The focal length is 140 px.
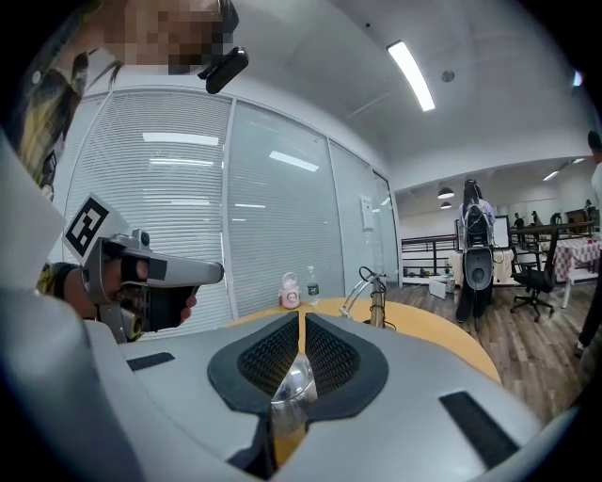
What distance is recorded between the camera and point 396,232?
2717 mm

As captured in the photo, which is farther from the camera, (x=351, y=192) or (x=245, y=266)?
(x=351, y=192)

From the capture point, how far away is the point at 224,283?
0.787m

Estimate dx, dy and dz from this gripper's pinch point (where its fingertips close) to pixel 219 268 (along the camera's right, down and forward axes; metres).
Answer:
(-0.088, -0.023, 0.042)

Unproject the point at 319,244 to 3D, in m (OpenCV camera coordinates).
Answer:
(0.152, 0.018, 1.266)

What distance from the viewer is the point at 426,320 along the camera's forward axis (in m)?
0.428

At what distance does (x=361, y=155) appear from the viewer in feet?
6.440

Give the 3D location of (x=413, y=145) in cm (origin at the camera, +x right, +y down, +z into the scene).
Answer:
(242.9, -212.1, 227.8)

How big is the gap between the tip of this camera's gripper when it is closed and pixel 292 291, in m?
0.699

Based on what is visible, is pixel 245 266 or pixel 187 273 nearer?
pixel 187 273

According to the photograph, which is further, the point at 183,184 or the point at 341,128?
the point at 341,128

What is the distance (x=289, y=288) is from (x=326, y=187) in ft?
3.535

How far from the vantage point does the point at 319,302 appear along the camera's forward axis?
83.0 centimetres

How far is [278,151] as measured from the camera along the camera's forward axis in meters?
1.073

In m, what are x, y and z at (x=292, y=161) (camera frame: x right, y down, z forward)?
(-0.091, -0.710, 1.148)

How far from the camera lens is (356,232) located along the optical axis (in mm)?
1665

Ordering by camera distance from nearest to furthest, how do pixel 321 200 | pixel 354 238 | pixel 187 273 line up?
pixel 187 273 < pixel 321 200 < pixel 354 238

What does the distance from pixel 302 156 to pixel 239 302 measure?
1323mm

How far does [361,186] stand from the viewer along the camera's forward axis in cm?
187.7

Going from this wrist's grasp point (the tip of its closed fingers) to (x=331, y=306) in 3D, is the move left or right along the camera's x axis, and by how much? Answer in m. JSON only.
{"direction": "right", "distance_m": 0.173}

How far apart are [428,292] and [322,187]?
8.896 feet

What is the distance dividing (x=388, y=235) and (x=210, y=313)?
2.780 m

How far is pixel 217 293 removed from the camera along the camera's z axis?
76.0 centimetres

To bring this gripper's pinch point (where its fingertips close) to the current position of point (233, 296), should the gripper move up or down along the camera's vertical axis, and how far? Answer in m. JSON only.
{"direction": "down", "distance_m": 0.277}

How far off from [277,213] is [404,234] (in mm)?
5806

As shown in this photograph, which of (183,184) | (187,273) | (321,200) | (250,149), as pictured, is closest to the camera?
(187,273)

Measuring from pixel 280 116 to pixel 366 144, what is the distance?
6.139ft
